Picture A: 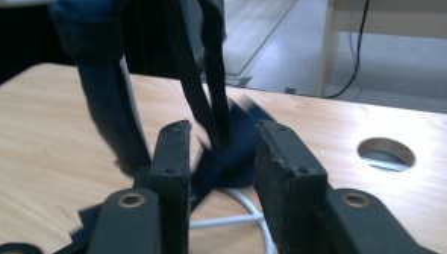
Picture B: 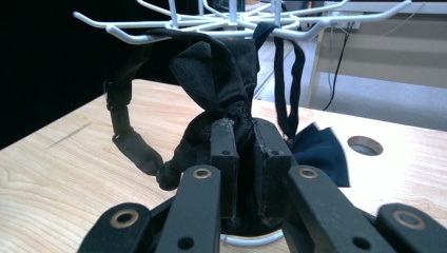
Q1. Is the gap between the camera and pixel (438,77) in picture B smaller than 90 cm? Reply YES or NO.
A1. NO

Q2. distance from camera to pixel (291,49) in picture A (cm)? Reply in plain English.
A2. 202.7 cm or so.

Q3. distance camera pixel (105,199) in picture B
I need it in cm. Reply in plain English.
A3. 28.9 cm.

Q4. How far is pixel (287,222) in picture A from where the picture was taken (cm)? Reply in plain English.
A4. It's roughly 8.0 cm from the lens.

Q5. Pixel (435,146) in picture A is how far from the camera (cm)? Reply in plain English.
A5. It's about 33.0 cm away.

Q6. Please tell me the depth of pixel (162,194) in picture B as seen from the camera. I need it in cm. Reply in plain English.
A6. 29.2 cm from the camera.

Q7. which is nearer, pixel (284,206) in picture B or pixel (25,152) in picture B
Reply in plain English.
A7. It looks like pixel (284,206) in picture B is nearer.

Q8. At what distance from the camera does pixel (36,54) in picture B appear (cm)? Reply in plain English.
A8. Maybe 93.1 cm.

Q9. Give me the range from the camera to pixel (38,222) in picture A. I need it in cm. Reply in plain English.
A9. 27.9 cm or so.

